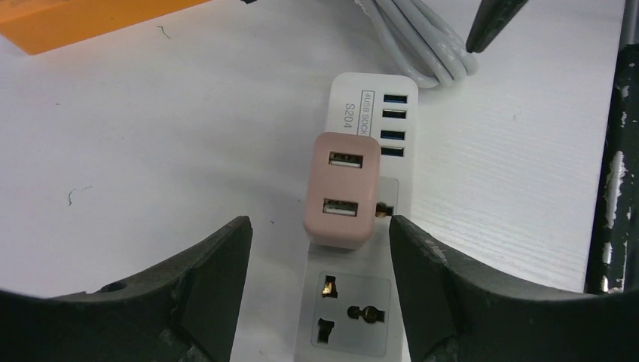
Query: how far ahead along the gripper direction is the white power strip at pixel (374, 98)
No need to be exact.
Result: About 3 inches.
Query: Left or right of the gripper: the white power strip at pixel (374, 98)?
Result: Easy: right.
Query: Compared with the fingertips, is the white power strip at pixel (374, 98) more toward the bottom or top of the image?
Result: The white power strip at pixel (374, 98) is nearer the top of the image than the fingertips.
